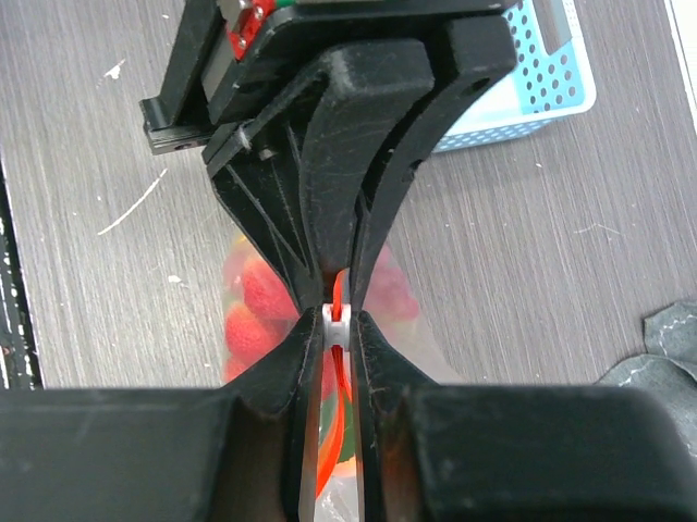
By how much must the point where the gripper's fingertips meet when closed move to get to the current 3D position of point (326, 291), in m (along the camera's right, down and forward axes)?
(-0.003, -0.009, -0.005)

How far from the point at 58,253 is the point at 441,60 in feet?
1.208

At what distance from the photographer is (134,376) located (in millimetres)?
356

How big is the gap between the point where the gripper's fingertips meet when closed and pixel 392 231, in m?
0.269

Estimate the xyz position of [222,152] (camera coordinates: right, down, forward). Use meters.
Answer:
(-0.038, -0.036, 0.137)

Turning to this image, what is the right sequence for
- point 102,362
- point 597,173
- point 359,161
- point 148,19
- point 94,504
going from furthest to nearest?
1. point 597,173
2. point 148,19
3. point 102,362
4. point 359,161
5. point 94,504

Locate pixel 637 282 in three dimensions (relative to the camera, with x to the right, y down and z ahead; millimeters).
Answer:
(318, 17, 456)

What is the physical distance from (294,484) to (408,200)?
1.211ft

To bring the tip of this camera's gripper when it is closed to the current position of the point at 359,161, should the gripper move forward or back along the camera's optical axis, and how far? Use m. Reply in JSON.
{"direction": "back", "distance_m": 0.043}

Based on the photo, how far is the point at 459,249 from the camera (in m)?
0.420

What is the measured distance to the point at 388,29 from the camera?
0.269 ft

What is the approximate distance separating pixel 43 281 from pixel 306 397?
14.26 inches

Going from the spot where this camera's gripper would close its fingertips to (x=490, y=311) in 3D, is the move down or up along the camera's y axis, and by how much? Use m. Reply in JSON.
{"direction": "down", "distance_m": 0.027}

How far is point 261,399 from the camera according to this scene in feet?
0.241

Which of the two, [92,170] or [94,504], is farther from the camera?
[92,170]

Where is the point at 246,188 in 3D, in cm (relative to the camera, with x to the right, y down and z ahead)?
(-3.2, -2.6, 14.2)

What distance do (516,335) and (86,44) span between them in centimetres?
47.9

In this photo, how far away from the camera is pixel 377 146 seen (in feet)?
0.340

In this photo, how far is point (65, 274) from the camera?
0.352m

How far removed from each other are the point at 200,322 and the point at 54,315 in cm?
11.6

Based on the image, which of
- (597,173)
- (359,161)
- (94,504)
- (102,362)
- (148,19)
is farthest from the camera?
(597,173)

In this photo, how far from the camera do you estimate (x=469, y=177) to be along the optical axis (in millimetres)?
428

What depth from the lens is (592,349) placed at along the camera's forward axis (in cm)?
44.0

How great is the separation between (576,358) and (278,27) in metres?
0.463

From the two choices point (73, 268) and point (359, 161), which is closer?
point (359, 161)

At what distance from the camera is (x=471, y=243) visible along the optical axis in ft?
1.387
